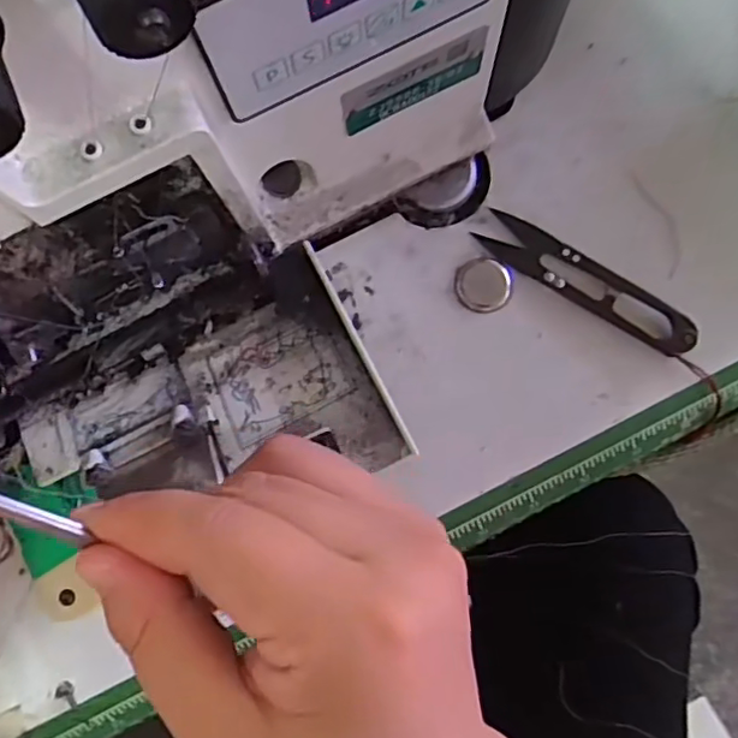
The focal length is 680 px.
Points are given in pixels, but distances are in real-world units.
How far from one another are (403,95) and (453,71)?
0.068 feet

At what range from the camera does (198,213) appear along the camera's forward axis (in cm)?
24.4

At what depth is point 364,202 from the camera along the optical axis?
296mm

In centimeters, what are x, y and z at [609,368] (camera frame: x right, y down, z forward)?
(10.3, 0.0, 29.2)

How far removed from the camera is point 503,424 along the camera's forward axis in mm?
295

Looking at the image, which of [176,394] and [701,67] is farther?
[701,67]

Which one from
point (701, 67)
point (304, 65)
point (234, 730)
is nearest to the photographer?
point (234, 730)

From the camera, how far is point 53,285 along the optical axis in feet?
0.789

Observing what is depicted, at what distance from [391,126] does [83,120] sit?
0.459 ft

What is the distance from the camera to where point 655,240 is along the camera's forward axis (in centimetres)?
30.2

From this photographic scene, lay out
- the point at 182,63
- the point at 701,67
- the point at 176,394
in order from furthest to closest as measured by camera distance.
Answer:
the point at 701,67
the point at 176,394
the point at 182,63

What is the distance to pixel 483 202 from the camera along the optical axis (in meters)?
0.302

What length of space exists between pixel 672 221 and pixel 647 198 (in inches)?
0.59

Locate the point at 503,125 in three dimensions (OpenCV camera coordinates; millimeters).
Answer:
(60, -110, 308)

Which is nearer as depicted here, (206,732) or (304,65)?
(206,732)

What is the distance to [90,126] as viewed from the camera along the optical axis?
18.2 centimetres

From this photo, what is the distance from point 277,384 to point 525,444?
110 mm

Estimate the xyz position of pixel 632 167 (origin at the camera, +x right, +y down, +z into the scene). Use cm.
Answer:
(11.7, -9.0, 30.4)

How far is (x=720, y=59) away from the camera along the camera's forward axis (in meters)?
0.309

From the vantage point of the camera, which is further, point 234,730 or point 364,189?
point 364,189

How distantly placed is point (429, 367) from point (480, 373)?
2.2 cm

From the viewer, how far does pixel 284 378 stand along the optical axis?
270mm

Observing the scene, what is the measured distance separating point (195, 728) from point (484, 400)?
182 millimetres
